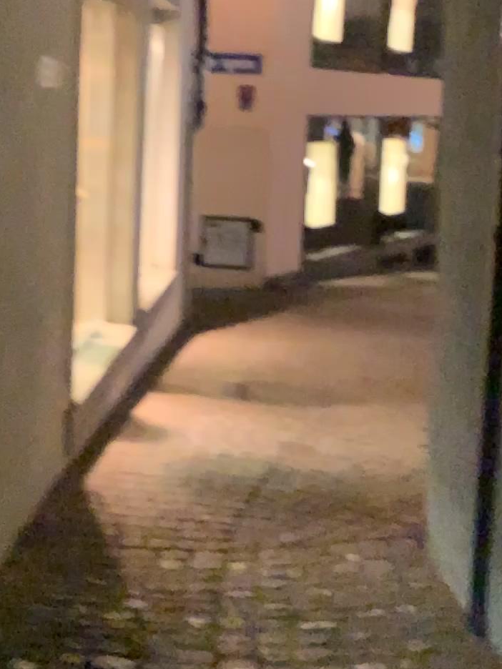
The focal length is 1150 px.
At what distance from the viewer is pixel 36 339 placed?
422cm

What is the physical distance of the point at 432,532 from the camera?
11.0 ft

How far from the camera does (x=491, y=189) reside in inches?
120

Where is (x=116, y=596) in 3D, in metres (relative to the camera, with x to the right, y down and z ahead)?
(-0.39, 0.76, 3.46)

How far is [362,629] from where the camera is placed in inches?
130

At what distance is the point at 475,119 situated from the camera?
3136 mm

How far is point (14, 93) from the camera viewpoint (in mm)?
3598

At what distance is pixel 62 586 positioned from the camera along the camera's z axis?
3.50 metres

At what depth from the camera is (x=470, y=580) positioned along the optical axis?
10.7 ft

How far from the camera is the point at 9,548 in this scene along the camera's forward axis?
149 inches
